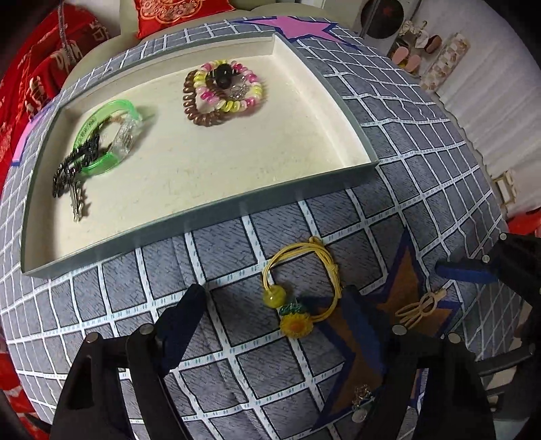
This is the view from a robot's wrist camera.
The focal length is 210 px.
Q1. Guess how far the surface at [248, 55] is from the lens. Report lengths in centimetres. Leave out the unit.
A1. 18.8

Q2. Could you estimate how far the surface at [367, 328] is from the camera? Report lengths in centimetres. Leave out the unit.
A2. 7.8

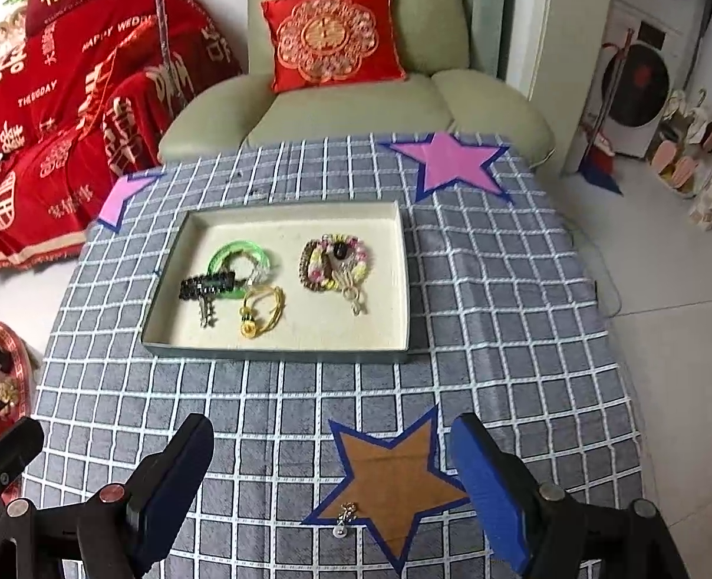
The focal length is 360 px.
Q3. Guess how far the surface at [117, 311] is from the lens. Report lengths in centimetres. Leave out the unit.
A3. 41.6

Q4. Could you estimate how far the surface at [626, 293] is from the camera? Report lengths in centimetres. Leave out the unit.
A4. 108.1

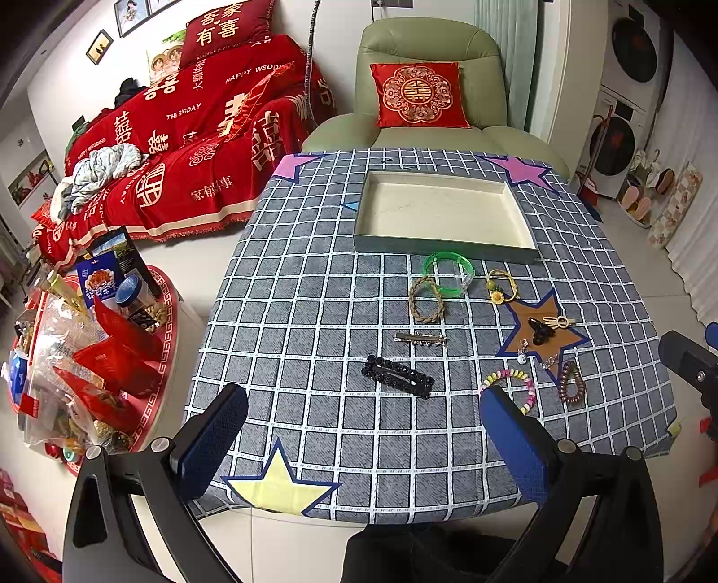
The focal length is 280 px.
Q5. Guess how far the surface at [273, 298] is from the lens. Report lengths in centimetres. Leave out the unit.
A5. 38.4

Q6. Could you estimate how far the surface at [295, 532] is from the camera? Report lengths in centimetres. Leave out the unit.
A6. 60.1

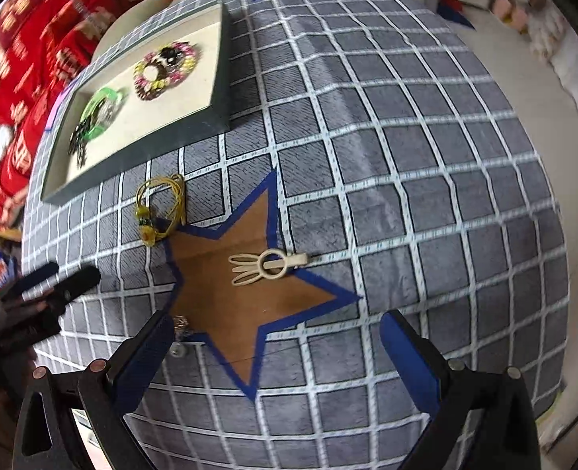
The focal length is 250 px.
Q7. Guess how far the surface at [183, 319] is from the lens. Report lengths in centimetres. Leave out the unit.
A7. 16.3

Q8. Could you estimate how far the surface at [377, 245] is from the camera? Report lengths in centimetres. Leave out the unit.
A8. 14.6

